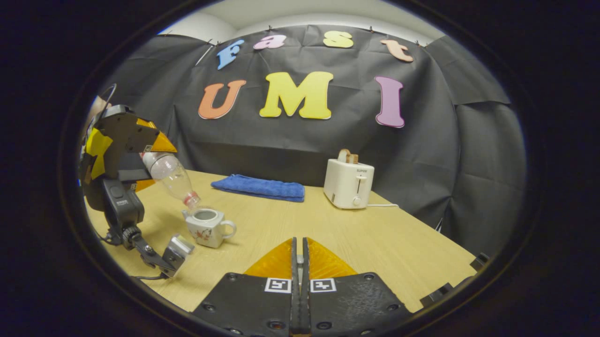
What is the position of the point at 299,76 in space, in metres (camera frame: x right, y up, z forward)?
(-0.014, 0.557, 0.631)

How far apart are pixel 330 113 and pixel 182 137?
93.4 cm

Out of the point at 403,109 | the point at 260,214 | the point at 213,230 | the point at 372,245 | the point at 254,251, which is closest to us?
the point at 213,230

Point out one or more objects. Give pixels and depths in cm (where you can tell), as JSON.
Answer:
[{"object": "bottle", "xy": [171, 175]}, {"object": "white toaster", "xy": [349, 185], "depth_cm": 45.5}, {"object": "open teapot", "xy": [206, 226], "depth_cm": 18.3}, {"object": "blue towel", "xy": [258, 187], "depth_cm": 52.5}]

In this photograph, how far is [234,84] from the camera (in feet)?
2.258

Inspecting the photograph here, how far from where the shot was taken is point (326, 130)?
0.644 meters

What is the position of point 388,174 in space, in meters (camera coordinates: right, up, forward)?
(0.424, -0.014, 0.647)

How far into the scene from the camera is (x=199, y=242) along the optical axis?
0.622 feet

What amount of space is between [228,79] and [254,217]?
0.934m

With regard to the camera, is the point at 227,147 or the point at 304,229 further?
the point at 227,147

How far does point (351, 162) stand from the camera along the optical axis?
530 millimetres

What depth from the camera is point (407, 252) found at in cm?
21.2

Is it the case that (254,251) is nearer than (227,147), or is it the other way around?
(254,251)

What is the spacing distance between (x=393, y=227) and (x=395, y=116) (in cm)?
55.5

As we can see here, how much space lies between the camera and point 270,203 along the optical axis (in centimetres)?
47.0

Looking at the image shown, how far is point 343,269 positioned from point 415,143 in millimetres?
765

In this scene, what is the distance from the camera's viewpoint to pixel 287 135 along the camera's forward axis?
2.211 ft

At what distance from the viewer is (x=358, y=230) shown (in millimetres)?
329
